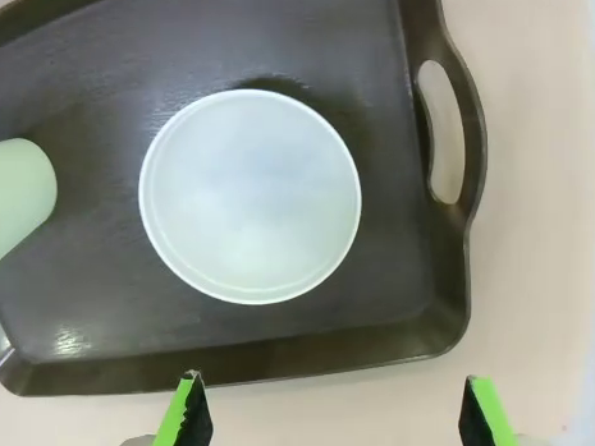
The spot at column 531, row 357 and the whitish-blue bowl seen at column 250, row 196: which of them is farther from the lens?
The spot at column 531, row 357
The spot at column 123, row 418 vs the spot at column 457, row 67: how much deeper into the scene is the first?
Around 14.5 centimetres
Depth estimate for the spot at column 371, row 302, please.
Around 30.9 centimetres
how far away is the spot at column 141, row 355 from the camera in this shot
Around 33.7 centimetres
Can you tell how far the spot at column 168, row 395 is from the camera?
Around 35.7 centimetres
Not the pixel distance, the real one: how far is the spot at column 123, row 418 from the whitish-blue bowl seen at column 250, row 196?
Around 24.6 centimetres
